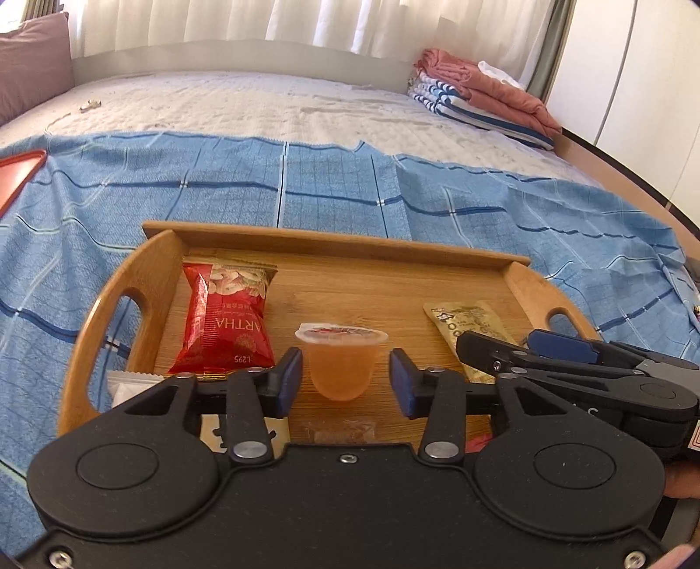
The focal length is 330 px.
Which is more close to camera, the spot at (x=192, y=128) or the spot at (x=224, y=278)? Answer: the spot at (x=224, y=278)
how much farther is the spot at (x=509, y=22) compared to the glossy red foil snack packet at (x=225, y=324)
I need it in millimeters. Answer: 909 mm
What's the distance to the spot at (x=181, y=339) from the camera position in millimeters? Answer: 181 mm
How far does the spot at (x=268, y=266) lie from the point of view of this shot in millimeters? Answer: 211 mm
What distance is there between the glossy red foil snack packet at (x=225, y=324) and the spot at (x=181, y=339) in millimeters? Answer: 48 mm
Quick one: depth of the spot at (x=338, y=301) in millimeters? Answer: 236 mm
